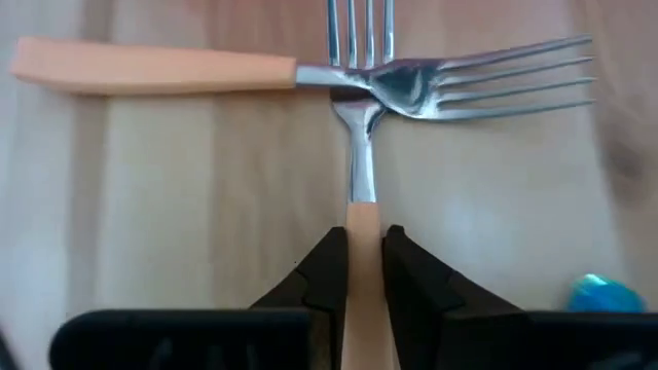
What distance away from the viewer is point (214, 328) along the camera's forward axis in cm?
3.5

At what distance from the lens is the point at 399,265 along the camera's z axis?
3.19 inches

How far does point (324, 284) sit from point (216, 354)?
0.115ft

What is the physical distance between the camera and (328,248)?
0.291 ft

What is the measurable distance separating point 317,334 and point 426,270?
0.040 metres

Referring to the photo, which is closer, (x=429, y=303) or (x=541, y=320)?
(x=541, y=320)

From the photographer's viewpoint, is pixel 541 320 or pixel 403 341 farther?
pixel 403 341

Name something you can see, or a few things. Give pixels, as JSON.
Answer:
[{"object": "orange-handled fork", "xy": [361, 222]}]

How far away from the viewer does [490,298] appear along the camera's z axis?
0.207ft

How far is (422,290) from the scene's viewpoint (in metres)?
0.068

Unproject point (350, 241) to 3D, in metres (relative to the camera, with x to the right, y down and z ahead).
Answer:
(0.005, 0.016, 0.099)

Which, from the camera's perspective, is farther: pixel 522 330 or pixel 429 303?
pixel 429 303

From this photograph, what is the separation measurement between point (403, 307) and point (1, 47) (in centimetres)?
16.1

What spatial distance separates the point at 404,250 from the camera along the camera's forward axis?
0.282 feet

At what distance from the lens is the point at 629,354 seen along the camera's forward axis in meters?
0.035

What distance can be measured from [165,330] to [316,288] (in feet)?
0.117

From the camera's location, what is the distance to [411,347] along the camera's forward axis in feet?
0.247

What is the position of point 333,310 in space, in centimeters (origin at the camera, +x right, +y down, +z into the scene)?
(0.0, 2.3, 6.3)
